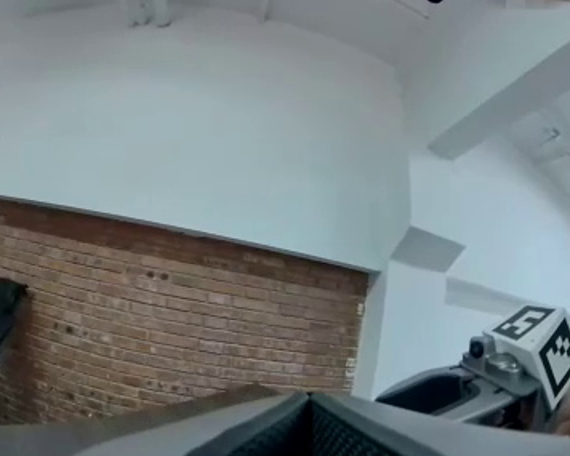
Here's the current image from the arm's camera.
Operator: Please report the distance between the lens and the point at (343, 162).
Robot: The distance from the camera to the point at (343, 162) comes out to 1326 millimetres.
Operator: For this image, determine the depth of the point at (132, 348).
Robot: The point at (132, 348) appears at a camera distance of 974 millimetres.
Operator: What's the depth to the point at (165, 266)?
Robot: The point at (165, 266) appears at a camera distance of 1123 millimetres.
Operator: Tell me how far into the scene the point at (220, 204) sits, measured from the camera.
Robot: Relative to the camera, the point at (220, 204) sits at a depth of 1121 millimetres.
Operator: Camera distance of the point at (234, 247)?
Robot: From the viewpoint of this photo, the point at (234, 247) is 1217 millimetres away.
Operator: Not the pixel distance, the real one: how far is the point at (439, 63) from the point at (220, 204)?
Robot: The distance from the point at (439, 63) to the point at (220, 204) is 1519 millimetres.
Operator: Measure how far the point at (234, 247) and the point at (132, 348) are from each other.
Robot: The point at (234, 247) and the point at (132, 348) sit about 714 millimetres from each other.
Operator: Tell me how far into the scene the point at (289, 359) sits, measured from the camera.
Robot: The point at (289, 359) has a depth from the camera of 1106 millimetres.
